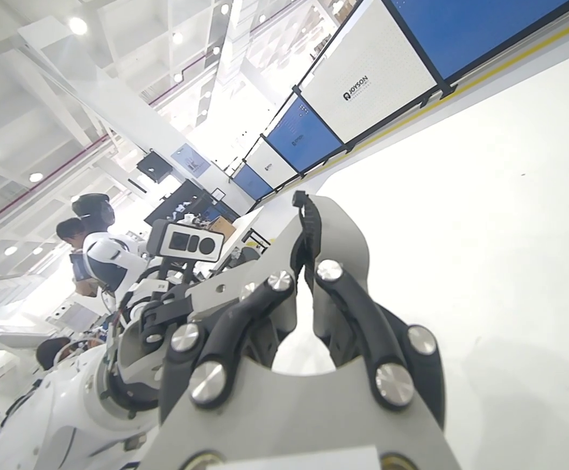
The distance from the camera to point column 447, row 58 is 170cm.
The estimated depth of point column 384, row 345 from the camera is 7cm.
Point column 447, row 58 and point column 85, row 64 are 539cm apart.
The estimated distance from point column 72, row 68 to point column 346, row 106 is 448cm.
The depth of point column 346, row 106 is 261cm.
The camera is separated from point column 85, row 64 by 415cm.
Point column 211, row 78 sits 622cm from the camera.
